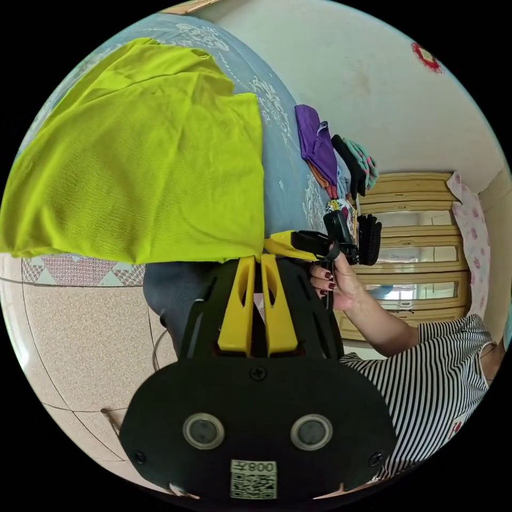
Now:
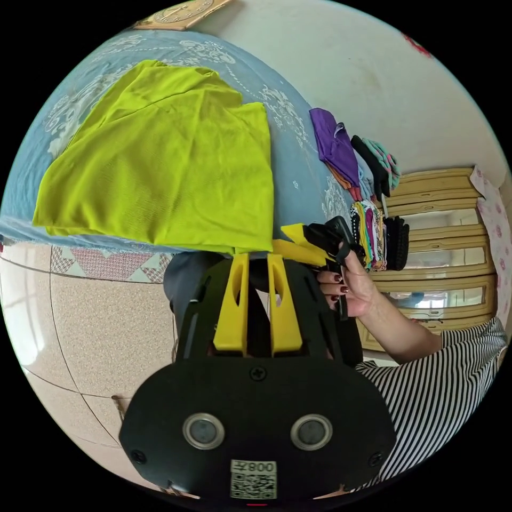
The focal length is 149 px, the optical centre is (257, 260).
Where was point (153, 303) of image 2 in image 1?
[128, 308]
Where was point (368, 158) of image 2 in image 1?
[347, 158]
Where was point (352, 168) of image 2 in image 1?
[332, 168]
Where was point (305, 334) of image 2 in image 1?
on the gripper
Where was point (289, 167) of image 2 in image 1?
[275, 165]
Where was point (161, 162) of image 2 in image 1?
[142, 156]
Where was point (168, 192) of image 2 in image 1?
[149, 196]
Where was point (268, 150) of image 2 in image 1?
[260, 148]
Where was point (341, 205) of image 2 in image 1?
[318, 203]
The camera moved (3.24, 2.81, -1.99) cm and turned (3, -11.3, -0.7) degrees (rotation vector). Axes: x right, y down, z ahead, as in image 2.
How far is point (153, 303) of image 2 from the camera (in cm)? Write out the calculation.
Same point in image 1: (128, 308)
Lens distortion: too large to triangulate
Depth by eye ~ 62.5 cm
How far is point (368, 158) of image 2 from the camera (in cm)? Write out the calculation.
Same point in image 1: (347, 158)
Lens distortion: too large to triangulate
Depth by eye ~ 73.2 cm
